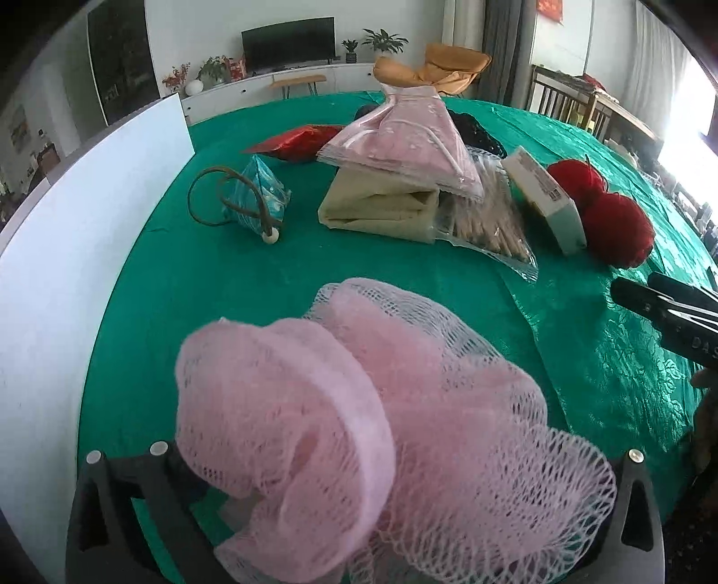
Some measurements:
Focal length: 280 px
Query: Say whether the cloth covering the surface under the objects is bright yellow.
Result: No, it's green.
Query: What's the z-distance of the surface at (308, 79) from the camera?
Result: roughly 172.1cm
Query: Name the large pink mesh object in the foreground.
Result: A bath pouf
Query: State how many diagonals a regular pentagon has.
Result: A regular pentagon has five diagonals.
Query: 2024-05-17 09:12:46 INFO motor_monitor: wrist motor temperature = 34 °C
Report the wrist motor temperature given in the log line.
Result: The wrist motor temperature is 34 °C.
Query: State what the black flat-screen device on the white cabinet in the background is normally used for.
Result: It is normally used for watching shows and films.
Query: what is distance of the surface at (451, 276) to the camera
Result: roughly 14.3cm
